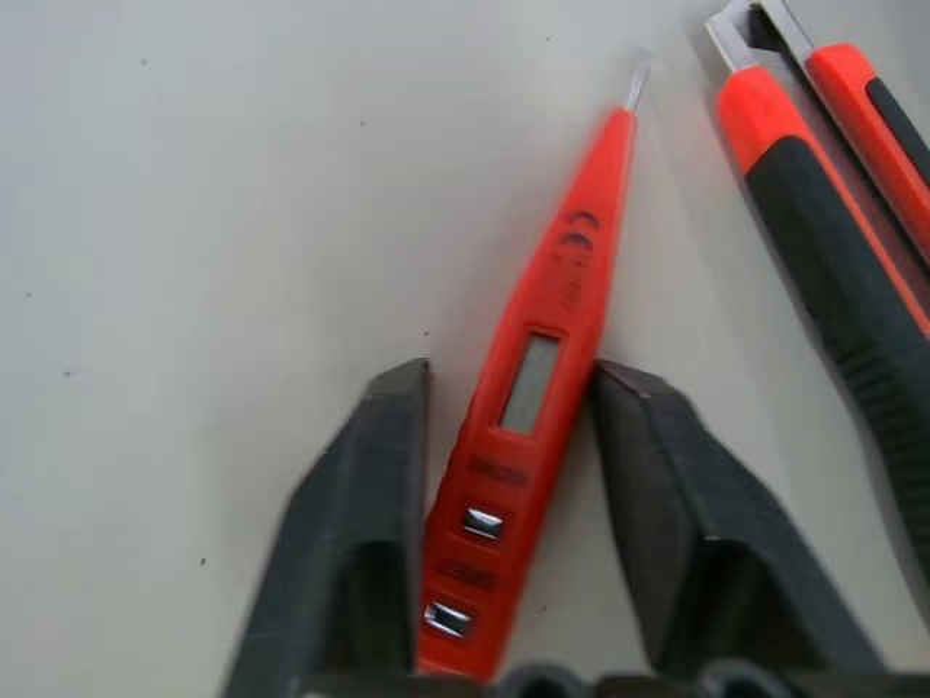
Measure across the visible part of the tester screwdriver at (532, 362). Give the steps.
Actual size ≈ 1.8 cm
Opposite edges: (490, 349), (587, 380)
Size in the image = sqrt((587 - 490)^2 + (380 - 349)^2) = 102 px
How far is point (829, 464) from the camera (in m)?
0.092
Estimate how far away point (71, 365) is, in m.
0.099
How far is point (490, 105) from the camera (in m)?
0.113
